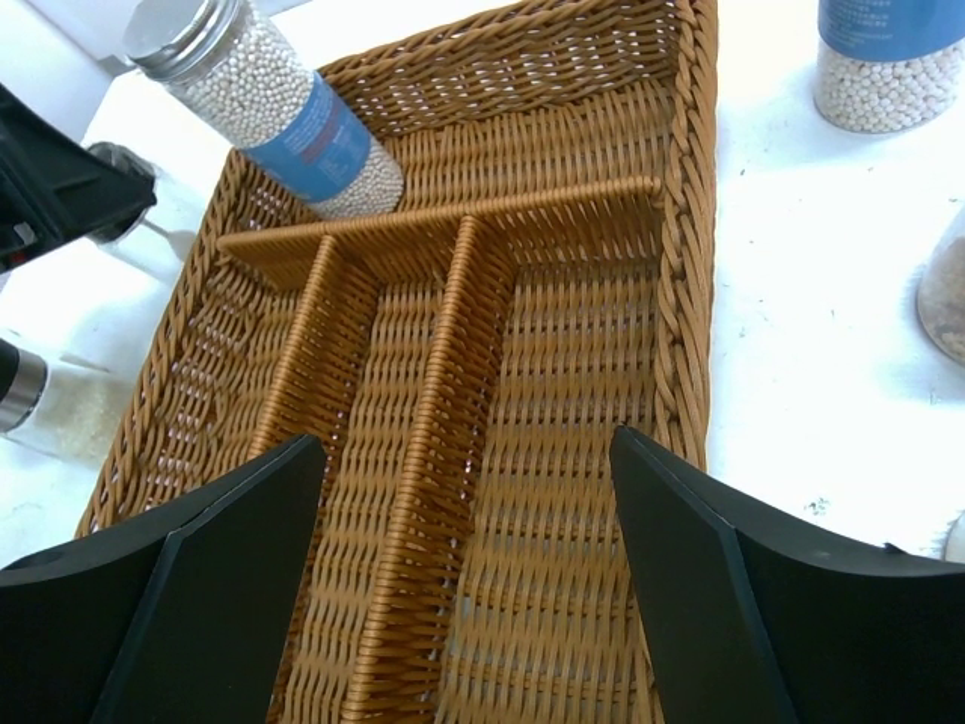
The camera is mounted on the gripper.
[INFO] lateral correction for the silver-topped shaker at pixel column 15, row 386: Left.
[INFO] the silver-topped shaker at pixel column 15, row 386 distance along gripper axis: 12.6 centimetres.
